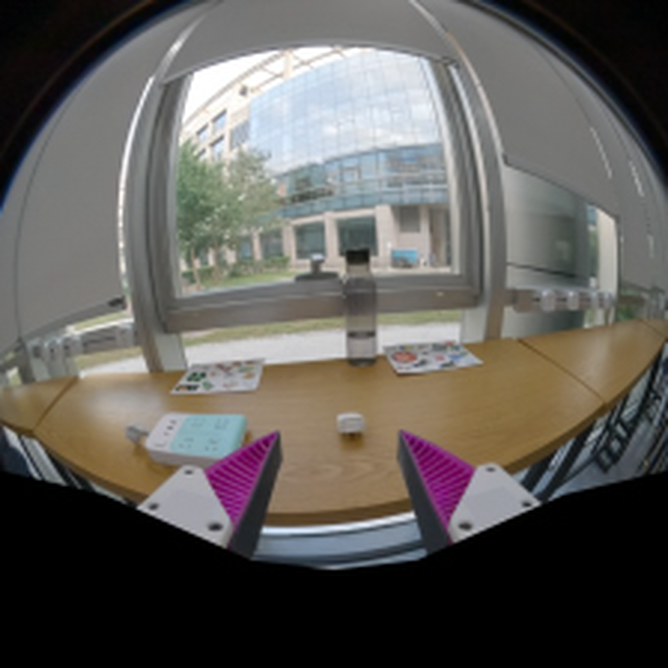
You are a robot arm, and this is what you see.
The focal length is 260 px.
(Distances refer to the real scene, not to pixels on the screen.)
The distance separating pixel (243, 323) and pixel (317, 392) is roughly 11.6 inches.
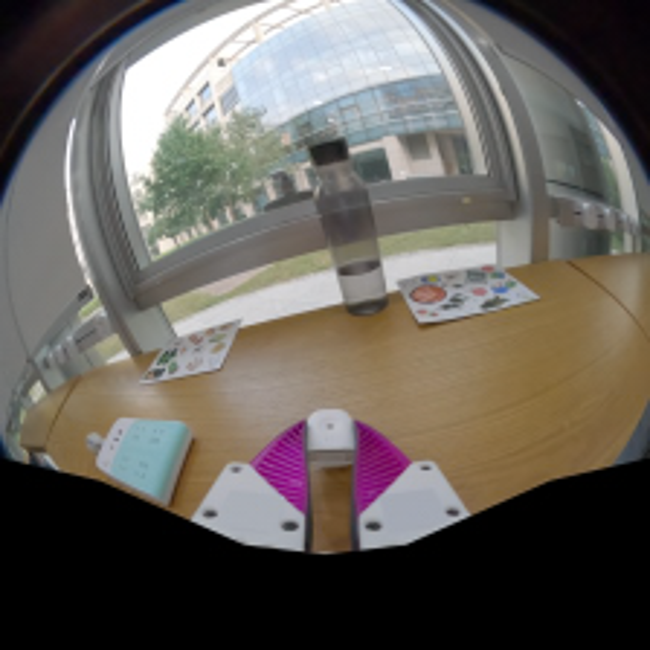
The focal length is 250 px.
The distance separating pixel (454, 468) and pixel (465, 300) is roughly 9.9 inches.
